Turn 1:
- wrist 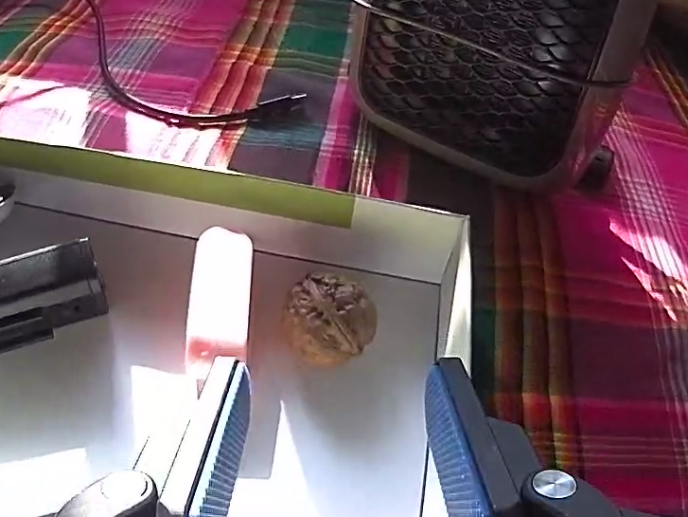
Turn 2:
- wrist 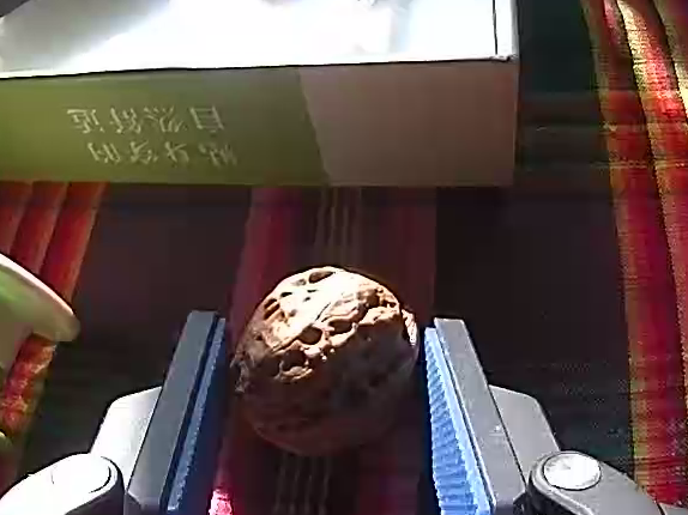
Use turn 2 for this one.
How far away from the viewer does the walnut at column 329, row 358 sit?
0.11 metres
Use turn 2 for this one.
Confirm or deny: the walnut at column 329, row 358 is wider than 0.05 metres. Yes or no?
no
